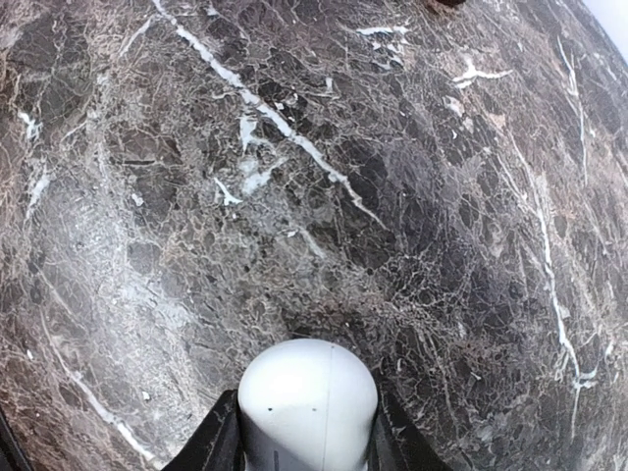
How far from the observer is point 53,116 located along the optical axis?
0.153 meters

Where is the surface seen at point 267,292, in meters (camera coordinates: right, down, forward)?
(-0.017, 0.026, 0.154)

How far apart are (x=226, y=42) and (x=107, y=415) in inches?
8.50

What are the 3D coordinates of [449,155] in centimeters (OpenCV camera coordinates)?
(8.5, -4.7, 18.1)

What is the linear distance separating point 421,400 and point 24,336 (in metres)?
0.214

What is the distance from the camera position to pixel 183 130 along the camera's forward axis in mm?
162

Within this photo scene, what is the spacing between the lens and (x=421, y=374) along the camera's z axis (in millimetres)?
156

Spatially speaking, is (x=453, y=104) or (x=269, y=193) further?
(x=453, y=104)

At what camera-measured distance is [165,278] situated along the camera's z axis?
0.487ft

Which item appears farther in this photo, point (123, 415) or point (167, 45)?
point (167, 45)

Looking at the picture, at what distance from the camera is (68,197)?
14.7 centimetres

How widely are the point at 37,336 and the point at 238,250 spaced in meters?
0.120

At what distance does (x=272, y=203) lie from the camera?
6.36 inches

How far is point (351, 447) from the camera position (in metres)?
0.076

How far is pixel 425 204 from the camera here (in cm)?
17.3

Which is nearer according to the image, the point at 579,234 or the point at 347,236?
the point at 347,236

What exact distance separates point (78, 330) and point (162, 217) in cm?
7.2
